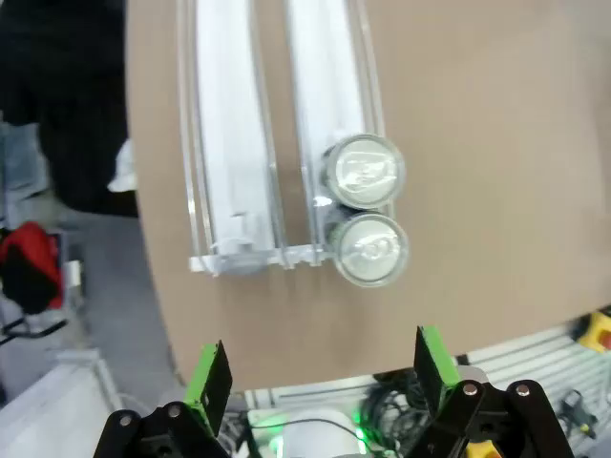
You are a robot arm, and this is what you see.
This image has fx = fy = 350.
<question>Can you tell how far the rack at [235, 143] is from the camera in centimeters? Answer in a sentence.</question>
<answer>The camera's distance to the rack at [235, 143] comes out to 37.5 cm.</answer>
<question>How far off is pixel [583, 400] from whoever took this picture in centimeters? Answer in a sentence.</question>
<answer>The depth at pixel [583, 400] is 57.5 cm.</answer>
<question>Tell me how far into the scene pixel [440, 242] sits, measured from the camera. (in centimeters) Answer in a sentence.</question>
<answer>The distance between the lens and pixel [440, 242] is 39.8 cm.</answer>
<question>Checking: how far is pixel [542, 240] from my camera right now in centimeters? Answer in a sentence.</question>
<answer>Pixel [542, 240] sits 39.9 cm from the camera.</answer>
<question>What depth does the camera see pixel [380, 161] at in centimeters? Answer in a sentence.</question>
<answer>The range from the camera to pixel [380, 161] is 24.2 cm.</answer>
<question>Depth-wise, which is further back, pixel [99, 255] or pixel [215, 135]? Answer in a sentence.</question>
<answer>Of pixel [99, 255] and pixel [215, 135], the one sitting further away is pixel [99, 255].</answer>
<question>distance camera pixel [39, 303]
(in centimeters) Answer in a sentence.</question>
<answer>Measured from the camera, pixel [39, 303] is 108.9 cm away.</answer>
